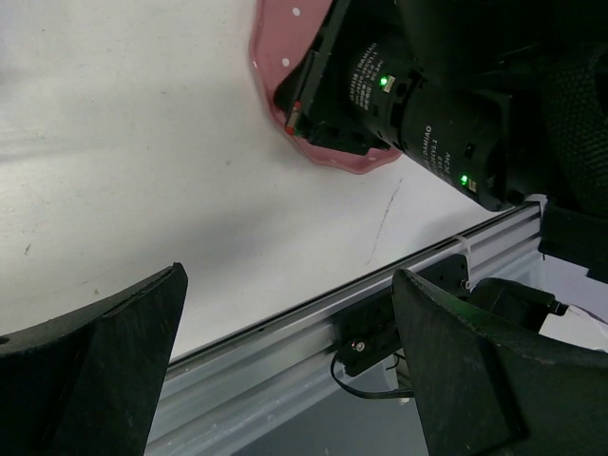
closer to camera (the spot at pixel <323, 54> vs the aluminium rail at <313, 324>)	the spot at pixel <323, 54>
closer to camera (the spot at pixel <406, 303> vs the spot at pixel <196, 51>)	the spot at pixel <406, 303>
closer to camera (the spot at pixel <225, 144> vs the spot at pixel <115, 344>)	the spot at pixel <115, 344>
closer to camera (the spot at pixel <252, 278> vs the spot at pixel <120, 27>)	the spot at pixel <120, 27>
